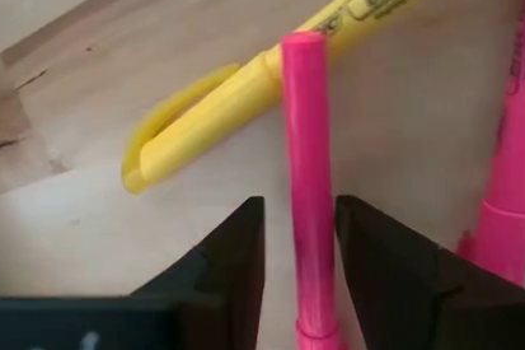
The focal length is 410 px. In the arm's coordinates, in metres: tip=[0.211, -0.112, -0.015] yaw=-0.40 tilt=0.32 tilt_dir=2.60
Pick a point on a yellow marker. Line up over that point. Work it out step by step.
Yellow marker: at (226, 108)
Going straight down, the gripper lands at: (305, 218)
Gap right in the image ≈ -0.018 m
Gap up in the image ≈ 0.030 m
Image right, in the arm's axes = (cos(yaw), sin(yaw)) = (cos(-0.40), sin(-0.40)) = (0.921, -0.389)
Image up, in the arm's axes = (-sin(yaw), cos(yaw)) = (0.389, 0.921)
Move = gap right × image right + gap up × image up = -0.018 × (0.921, -0.389) + 0.030 × (0.389, 0.921) = (-0.005, 0.035) m
New position = tip + move = (0.211, -0.112) + (-0.005, 0.035) = (0.206, -0.077) m
Length of the move = √((-0.005)² + 0.035²) = 0.035 m
Lined up before the move (within 0.02 m)? 0.035 ≥ 0.02, so no
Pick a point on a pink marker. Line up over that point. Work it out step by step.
Pink marker: at (305, 169)
Going straight down, the gripper lands at: (305, 218)
Gap right in the image ≈ 0.003 m
Gap up in the image ≈ 0.019 m
Image right, in the arm's axes = (cos(yaw), sin(yaw)) = (cos(-0.40), sin(-0.40)) = (0.921, -0.389)
Image up, in the arm's axes = (-sin(yaw), cos(yaw)) = (0.389, 0.921)
Move = gap right × image right + gap up × image up = 0.003 × (0.921, -0.389) + 0.019 × (0.389, 0.921) = (0.010, 0.016) m
New position = tip + move = (0.211, -0.112) + (0.010, 0.016) = (0.221, -0.096) m
Length of the move = √(0.010² + 0.016²) = 0.019 m
Lined up before the move (within 0.02 m)? 0.019 < 0.02, so yes
